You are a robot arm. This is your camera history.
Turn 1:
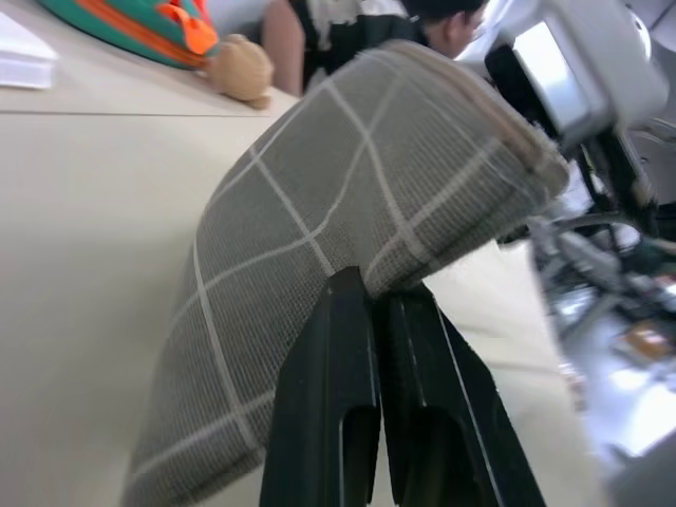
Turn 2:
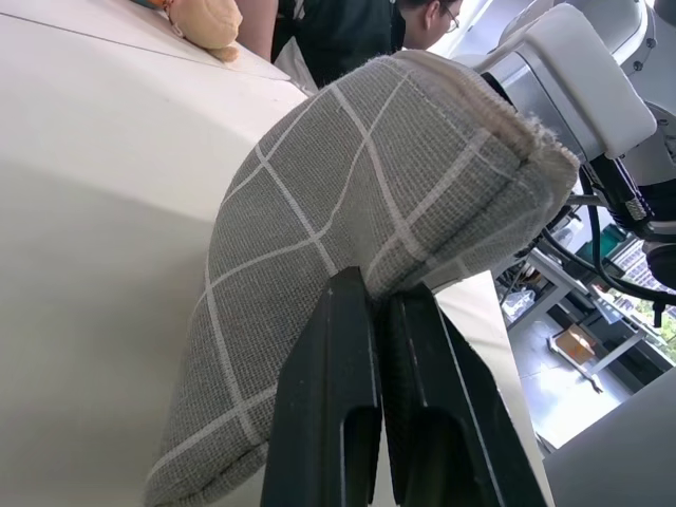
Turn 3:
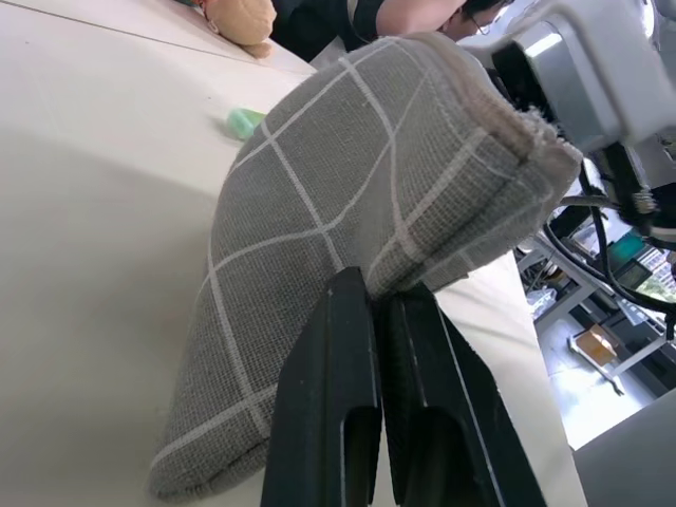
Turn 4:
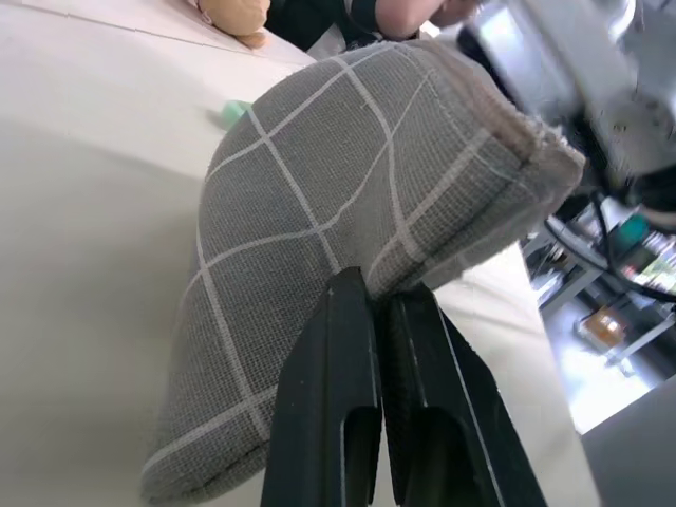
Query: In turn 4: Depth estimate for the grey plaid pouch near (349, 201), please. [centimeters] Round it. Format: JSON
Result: {"result_cm": 11}
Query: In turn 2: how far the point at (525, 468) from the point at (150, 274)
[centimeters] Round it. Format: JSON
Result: {"result_cm": 13}
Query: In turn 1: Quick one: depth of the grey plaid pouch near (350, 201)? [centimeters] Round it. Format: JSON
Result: {"result_cm": 11}
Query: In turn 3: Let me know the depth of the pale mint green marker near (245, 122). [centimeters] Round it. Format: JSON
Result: {"result_cm": 28}
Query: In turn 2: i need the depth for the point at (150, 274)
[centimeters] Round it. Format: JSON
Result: {"result_cm": 15}
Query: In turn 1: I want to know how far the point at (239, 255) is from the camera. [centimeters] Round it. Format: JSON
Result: {"result_cm": 13}
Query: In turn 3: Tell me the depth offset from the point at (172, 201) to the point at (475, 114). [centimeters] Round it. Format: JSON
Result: {"result_cm": -11}
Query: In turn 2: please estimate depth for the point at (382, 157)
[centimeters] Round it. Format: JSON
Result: {"result_cm": 9}
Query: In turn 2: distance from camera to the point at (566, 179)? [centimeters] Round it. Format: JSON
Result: {"result_cm": 7}
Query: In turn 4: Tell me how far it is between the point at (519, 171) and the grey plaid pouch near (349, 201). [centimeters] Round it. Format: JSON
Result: {"result_cm": 5}
